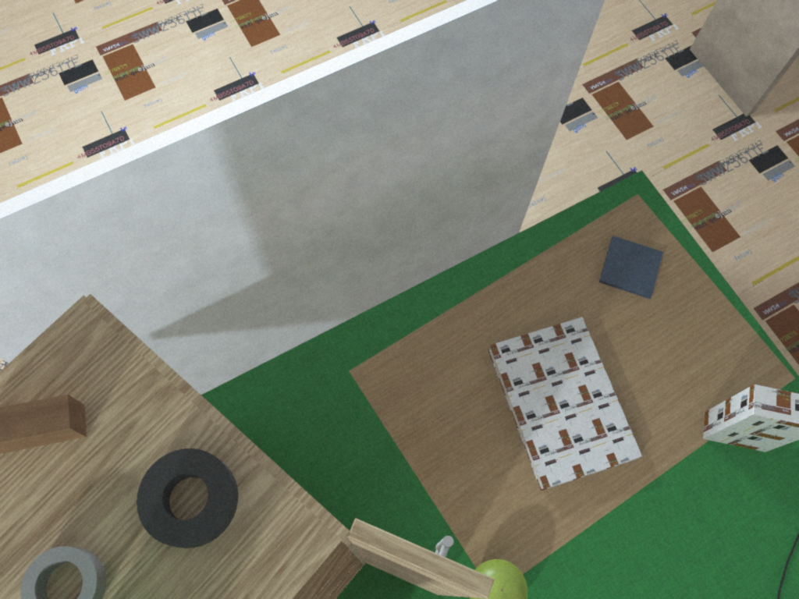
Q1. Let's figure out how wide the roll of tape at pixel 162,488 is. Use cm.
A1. Around 7.1 cm.

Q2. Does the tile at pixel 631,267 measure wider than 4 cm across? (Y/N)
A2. Y.

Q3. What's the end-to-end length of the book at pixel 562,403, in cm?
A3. Around 22.7 cm.

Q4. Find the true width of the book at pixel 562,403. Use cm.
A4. Around 16.1 cm.

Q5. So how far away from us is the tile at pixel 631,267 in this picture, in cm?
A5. Around 124.2 cm.

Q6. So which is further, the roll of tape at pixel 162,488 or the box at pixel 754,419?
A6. The box.

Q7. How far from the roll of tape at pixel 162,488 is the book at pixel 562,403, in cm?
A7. Around 73.4 cm.

